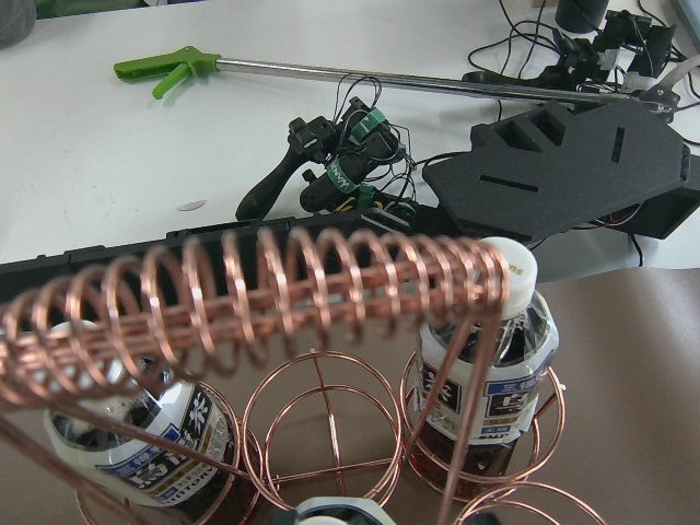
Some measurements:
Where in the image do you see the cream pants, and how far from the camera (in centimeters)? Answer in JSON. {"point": null, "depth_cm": null}
Is there a copper rack in this image? Answer in JSON. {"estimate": true}
Is point [203, 313] more in the foreground than point [649, 351]? Answer in JSON. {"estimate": true}
